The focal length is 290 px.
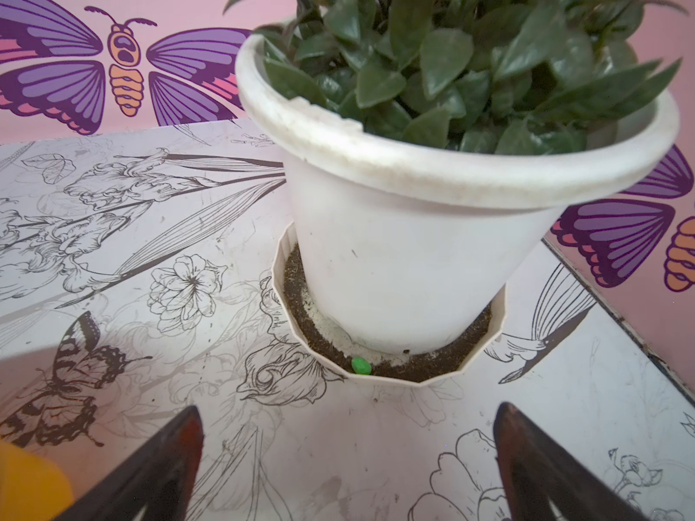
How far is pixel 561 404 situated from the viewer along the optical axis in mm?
179

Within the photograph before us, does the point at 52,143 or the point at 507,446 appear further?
the point at 52,143

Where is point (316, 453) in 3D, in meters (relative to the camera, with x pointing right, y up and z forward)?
(-0.017, -0.097, 0.160)

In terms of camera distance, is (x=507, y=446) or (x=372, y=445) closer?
(x=507, y=446)

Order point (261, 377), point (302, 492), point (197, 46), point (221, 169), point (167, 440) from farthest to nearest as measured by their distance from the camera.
point (197, 46), point (221, 169), point (261, 377), point (302, 492), point (167, 440)

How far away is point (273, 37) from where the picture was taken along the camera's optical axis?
0.121 m

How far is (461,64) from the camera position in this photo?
7.9 cm

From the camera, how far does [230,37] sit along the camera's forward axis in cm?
34.5

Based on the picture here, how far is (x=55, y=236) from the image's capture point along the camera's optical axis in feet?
0.809

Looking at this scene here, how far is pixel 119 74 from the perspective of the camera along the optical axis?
339 millimetres

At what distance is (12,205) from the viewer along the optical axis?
267 mm

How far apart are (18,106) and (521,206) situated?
1.694ft

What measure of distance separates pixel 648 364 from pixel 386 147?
0.242 m

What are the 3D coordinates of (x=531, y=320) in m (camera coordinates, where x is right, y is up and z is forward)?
(0.132, -0.040, 0.212)

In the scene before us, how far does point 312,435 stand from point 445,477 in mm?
73

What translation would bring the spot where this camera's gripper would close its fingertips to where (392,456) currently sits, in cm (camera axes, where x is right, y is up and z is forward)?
(2.4, -4.9, 6.4)

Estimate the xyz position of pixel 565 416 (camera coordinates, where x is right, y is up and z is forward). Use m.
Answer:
(0.128, -0.086, 0.175)

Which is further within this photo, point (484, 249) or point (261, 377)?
point (261, 377)

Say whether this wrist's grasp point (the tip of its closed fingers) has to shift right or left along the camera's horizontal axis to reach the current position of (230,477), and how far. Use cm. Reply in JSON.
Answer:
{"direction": "left", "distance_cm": 6.0}

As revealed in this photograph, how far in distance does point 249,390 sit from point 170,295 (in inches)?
3.74

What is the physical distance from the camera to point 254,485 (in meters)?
0.150

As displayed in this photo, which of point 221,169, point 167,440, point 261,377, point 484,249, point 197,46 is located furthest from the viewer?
point 197,46

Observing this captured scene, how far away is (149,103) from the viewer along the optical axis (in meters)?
0.367

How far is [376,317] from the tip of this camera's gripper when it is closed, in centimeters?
6.2

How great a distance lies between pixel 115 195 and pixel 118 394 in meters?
0.191

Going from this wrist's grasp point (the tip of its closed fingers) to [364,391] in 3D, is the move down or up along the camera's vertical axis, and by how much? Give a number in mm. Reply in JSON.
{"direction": "down", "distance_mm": 25}

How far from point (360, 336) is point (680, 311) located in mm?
251
